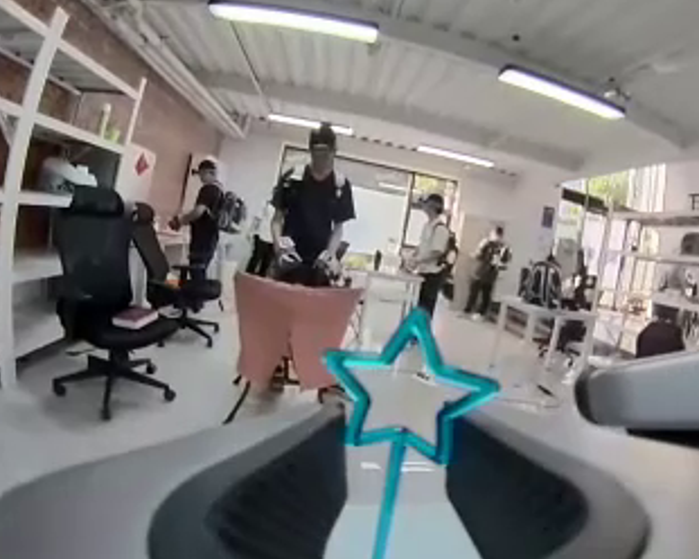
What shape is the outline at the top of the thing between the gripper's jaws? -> A five-pointed star.
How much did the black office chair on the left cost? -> Can't tell from the photo.
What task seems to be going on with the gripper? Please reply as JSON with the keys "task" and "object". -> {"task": "holding or picking up an object with the gripper", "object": "teal wand"}
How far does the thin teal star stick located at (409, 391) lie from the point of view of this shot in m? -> 2.59
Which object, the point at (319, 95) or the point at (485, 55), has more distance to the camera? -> point at (319, 95)
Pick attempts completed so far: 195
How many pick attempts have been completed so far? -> 195 pick attempts
